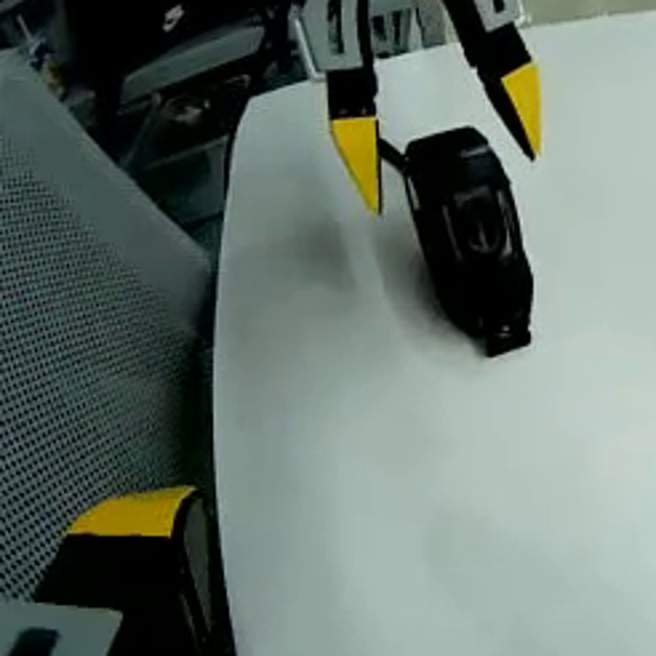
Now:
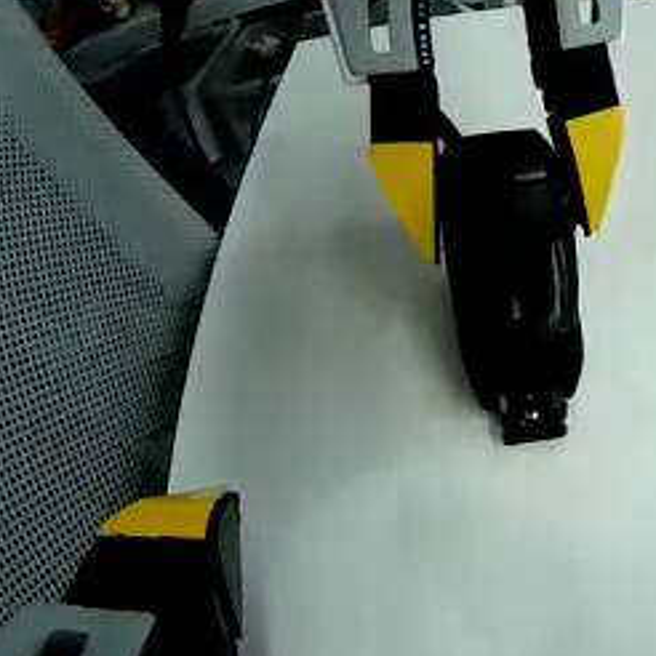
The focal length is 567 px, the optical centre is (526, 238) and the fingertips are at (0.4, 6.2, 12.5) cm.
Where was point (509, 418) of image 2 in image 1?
[487, 332]
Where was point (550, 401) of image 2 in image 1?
[515, 316]
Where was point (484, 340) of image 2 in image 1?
[454, 272]
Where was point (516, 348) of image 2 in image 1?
[481, 275]
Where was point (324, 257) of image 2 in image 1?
[306, 253]
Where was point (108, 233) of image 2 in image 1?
[119, 265]
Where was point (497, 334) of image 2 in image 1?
[464, 268]
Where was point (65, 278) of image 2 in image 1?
[93, 301]
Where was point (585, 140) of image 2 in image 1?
[516, 88]
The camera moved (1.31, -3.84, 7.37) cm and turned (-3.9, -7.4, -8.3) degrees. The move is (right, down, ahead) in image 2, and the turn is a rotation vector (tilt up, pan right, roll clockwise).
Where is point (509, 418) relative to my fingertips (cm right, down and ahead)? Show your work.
Match in image 1: (487, 332)
Lens distortion: small
Corrected for the turn = (487, 332) rotated by (3.9, 7.4, 8.3) degrees = (550, 291)
Parallax in y = 291 − 418 = -127 px
Pixels from centre = 291 − 238 = 53 px
Depth = (focal length × move down − pixels from centre × move ahead) / parallax = (567 × (-3.84) − 53 × 7.37) / (-127) = (-2177.28 − 390.61) / (-127) = -2567.89 / (-127) = 20.2 cm
Right of the camera ≈ -0.6 cm
Down from the camera ≈ 6.6 cm
From the fingertips = (right, down, depth) − fingertips = (-0.6, 6.6, 20.2) − (0.4, 6.2, 12.5) = (-1.0, 0.4, 7.7) cm
Is that point where the fingertips would close? no
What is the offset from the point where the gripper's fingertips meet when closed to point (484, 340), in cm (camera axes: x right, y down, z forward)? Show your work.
Match in image 1: (454, 272)
Lens distortion: small
Corrected for the turn = (454, 272) rotated by (3.9, 7.4, 8.3) degrees = (526, 228)
Parallax in y = 228 − 340 = -112 px
Pixels from centre = 228 − 238 = -10 px
Depth = (focal length × move down − pixels from centre × move ahead) / parallax = (567 × (-3.84) − (-10) × 7.37) / (-112) = (-2177.28 − (-73.7)) / (-112) = -2103.58 / (-112) = 18.8 cm
Right of the camera = (x − centre x) × depth / focal length = (484 − 526) × 18.8 / 567 = -1.4 cm
Down from the camera = (y − centre y) × depth / focal length = (340 − 238) × 18.8 / 567 = 3.4 cm
From the fingertips = (right, down, depth) − fingertips = (-1.4, 3.4, 18.8) − (0.4, 6.2, 12.5) = (-1.8, -2.8, 6.3) cm
Is that point where the fingertips would close? no
